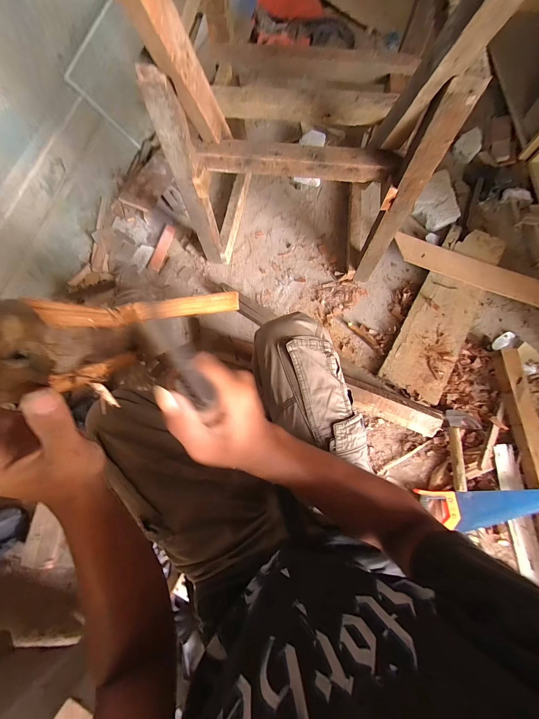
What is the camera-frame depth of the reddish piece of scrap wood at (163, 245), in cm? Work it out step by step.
Edges: (172, 225), (152, 270)
Physical size across the view ≈ 17.8 cm
Size in the image = √((172 − 152)² + (270 − 225)²) = 49 px
Focal length ≈ 270 px
Depth = focal length × physical size / size in the image = 270 × 17.8 / 49 = 98.1 cm
